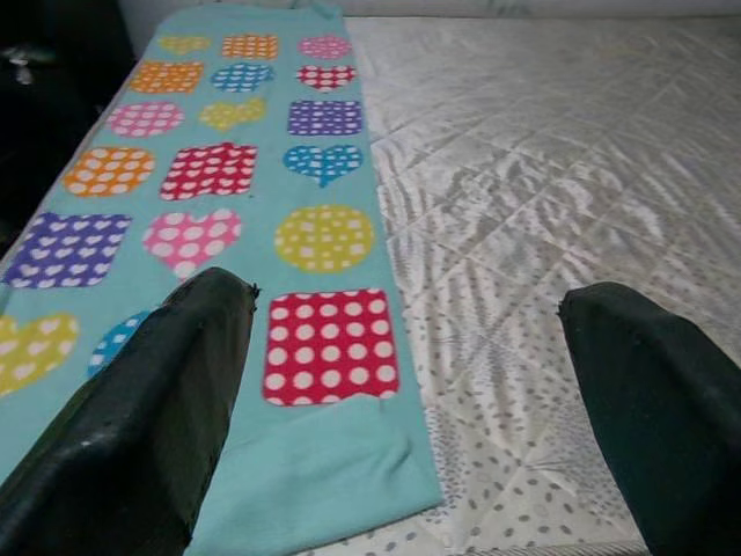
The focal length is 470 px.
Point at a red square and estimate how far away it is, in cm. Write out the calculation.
Position in the image: (330, 341)
Edge pixels: (266, 351), (393, 343)
Span in the image = √((393 - 266)² + (351 - 343)²) = 127 px
True span ≈ 13.3 cm
Distance = focal length · true span / span in the image = 470 · 13.3 / 127 = 49.2 cm
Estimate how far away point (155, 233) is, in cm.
61.8
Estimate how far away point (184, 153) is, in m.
0.754
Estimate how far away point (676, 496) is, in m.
0.068
